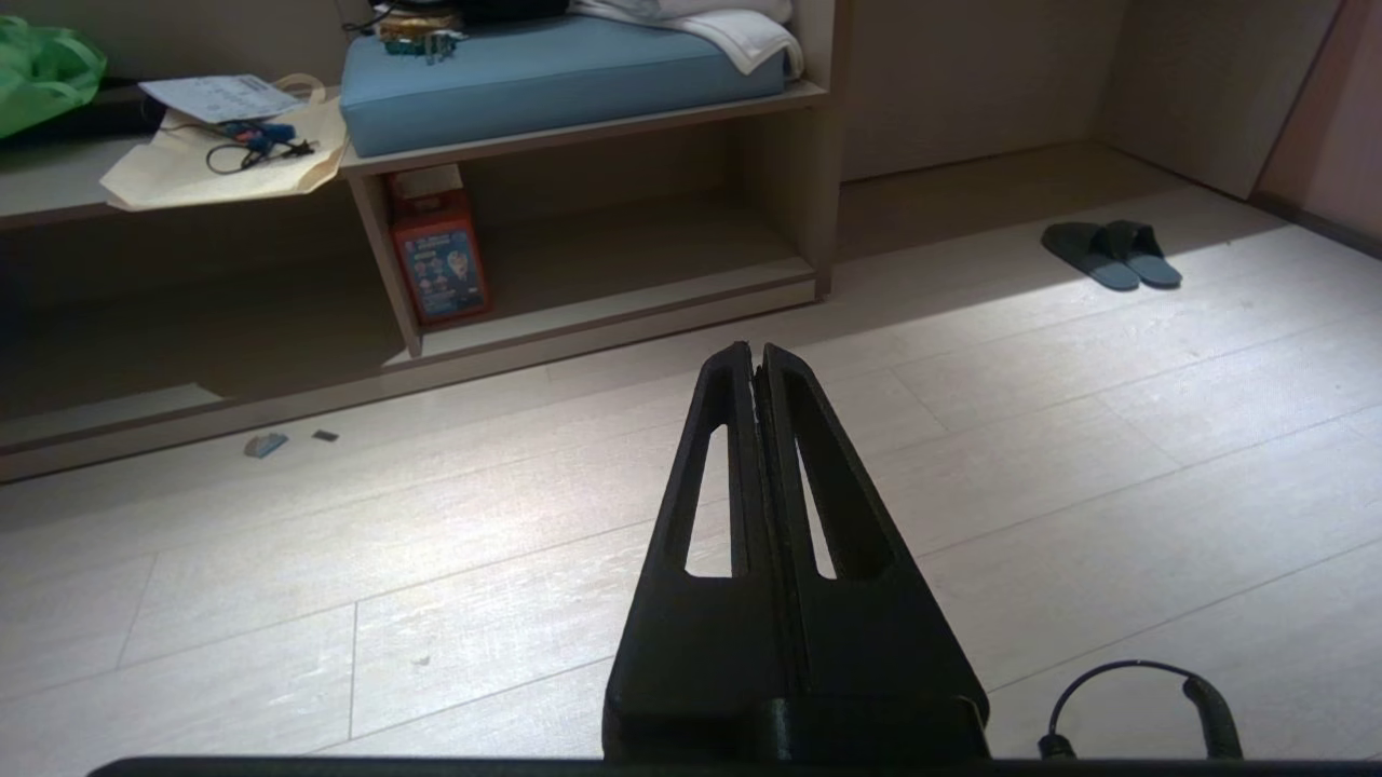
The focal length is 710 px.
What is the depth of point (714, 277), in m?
1.42
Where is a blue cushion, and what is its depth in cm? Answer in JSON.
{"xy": [564, 71], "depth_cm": 107.9}
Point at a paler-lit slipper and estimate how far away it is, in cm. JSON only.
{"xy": [1076, 241], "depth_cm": 156.3}
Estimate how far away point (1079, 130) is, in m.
2.08
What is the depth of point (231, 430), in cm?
119.4
